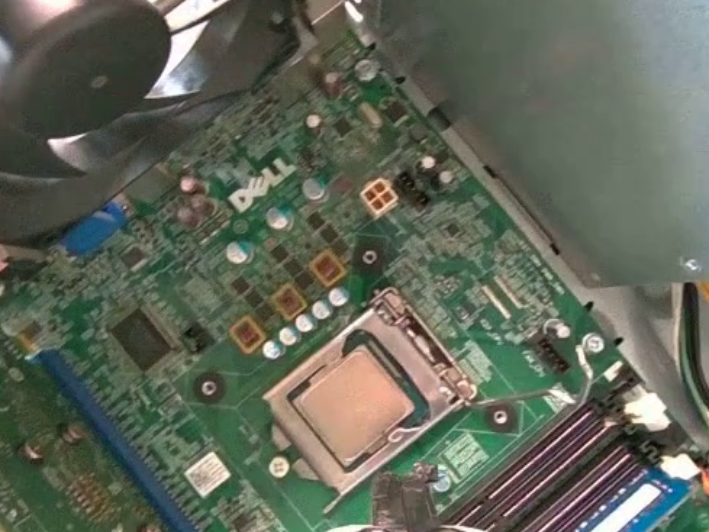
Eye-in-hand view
**Question:** Estimate the camera's range to the socket near (368, 397). Give it in centimeters. Reply in plain English.
**Answer:** Relative to the camera, the socket near (368, 397) sits at a depth of 20.2 centimeters.

**Question:** Which has the larger distance to the camera, the board near (163, 392) or the spot at (93, 171)? Reply in plain English.
**Answer:** Of the board near (163, 392) and the spot at (93, 171), the camera is farther from the board near (163, 392).

**Question:** quick check: the spot at (618, 92) or the spot at (382, 342) closer to cam? Reply in plain English.
**Answer:** In this photo, of the spot at (618, 92) and the spot at (382, 342), the one closer to the camera is the spot at (618, 92).

**Question:** What's the range from the camera to the spot at (334, 177), in centimeters? Reply in plain English.
**Answer:** Looking through the camera, the spot at (334, 177) is about 21.4 centimeters away.

**Question:** I want to know how far the spot at (408, 93) is from the camera. Give it in centimeters. Reply in plain English.
**Answer:** The spot at (408, 93) appears at a camera distance of 22.7 centimeters.

**Question:** How far back from the lens is the spot at (657, 425), in centimeters? Reply in plain English.
**Answer:** Seen from the camera, the spot at (657, 425) lies at a depth of 19.6 centimeters.

**Question:** At what distance from the camera does the spot at (131, 435) appear, in centimeters? Reply in plain English.
**Answer:** Along the camera's viewing axis, the spot at (131, 435) is 20.8 centimeters out.

